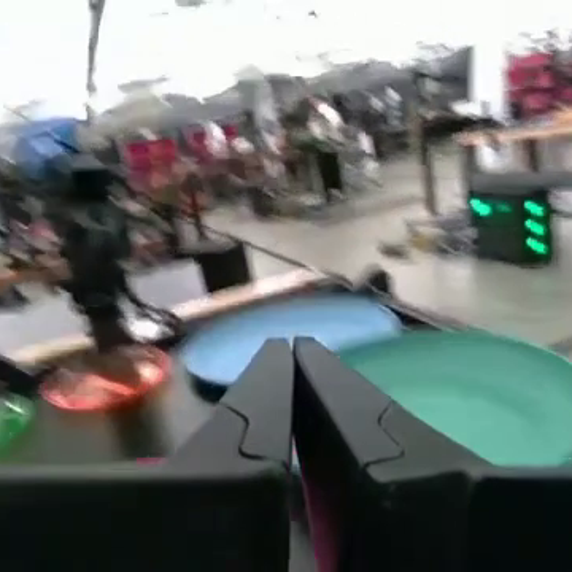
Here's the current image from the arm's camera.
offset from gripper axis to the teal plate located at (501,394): Right 0.215 m / down 0.189 m.
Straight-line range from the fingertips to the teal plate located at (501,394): 0.409 m.
